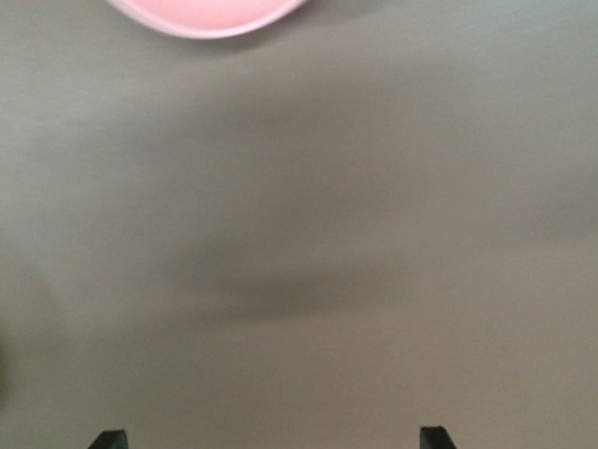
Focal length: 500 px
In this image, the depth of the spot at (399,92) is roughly 269 millimetres.
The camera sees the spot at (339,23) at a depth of 264 millimetres.
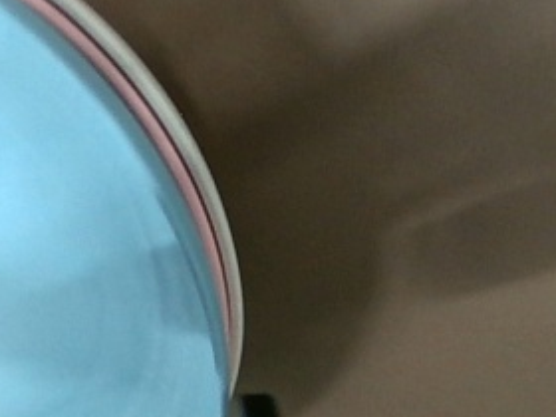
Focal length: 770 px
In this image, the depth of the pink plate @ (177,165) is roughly 160 millimetres.
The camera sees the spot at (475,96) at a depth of 166 millimetres.
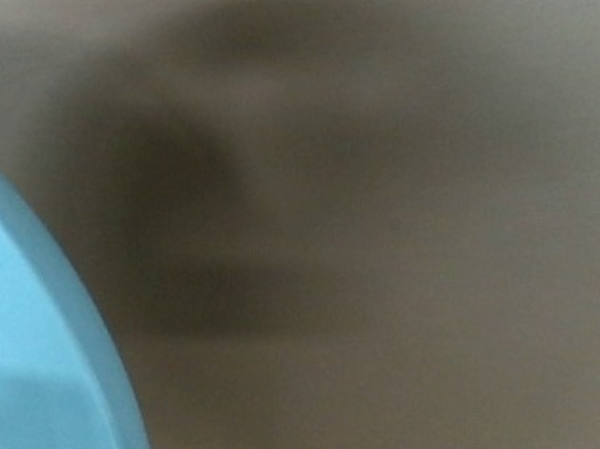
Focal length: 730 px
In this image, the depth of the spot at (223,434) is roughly 305 millimetres.
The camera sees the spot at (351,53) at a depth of 244 millimetres.
